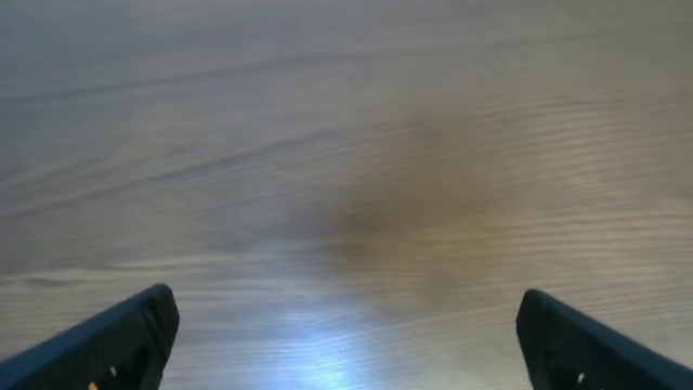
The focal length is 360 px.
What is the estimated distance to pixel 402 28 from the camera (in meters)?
0.425

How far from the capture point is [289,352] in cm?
32.4

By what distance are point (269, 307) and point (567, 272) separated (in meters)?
0.286

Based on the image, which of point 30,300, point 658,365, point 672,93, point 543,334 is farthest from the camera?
point 672,93

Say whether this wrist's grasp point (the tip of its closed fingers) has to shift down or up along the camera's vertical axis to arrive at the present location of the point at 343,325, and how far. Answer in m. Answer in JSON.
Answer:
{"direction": "down", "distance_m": 0.087}

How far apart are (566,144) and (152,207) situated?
17.49 inches

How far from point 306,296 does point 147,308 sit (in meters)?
0.261

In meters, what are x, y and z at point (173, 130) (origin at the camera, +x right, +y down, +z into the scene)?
(-0.194, -0.077, 0.399)

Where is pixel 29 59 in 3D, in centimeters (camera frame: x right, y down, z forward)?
(-39.0, -17.3, 43.7)

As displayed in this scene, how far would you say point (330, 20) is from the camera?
1.421 ft

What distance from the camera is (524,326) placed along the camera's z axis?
0.095 m

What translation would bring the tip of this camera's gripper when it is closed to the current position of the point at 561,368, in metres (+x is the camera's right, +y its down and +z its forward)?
(0.050, 0.009, -0.018)

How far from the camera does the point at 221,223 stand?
14.39 inches

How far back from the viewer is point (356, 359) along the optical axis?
32.0 cm

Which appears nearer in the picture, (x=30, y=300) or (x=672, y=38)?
(x=30, y=300)

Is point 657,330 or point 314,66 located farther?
point 314,66

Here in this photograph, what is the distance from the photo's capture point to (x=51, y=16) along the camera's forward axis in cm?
45.4

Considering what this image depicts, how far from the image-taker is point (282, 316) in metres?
0.334

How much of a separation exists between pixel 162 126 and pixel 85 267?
16.8 cm

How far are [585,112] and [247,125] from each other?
371 millimetres

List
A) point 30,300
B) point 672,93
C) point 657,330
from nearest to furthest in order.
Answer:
point 657,330, point 30,300, point 672,93

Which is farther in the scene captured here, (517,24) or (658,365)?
(517,24)

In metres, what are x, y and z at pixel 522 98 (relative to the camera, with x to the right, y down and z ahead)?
(0.197, -0.112, 0.391)

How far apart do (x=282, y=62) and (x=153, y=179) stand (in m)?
0.197

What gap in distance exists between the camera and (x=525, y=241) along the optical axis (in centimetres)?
34.6

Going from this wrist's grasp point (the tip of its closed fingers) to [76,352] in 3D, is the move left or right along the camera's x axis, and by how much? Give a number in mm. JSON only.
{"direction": "left", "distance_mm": 51}

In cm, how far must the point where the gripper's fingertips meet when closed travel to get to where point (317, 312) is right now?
24.8
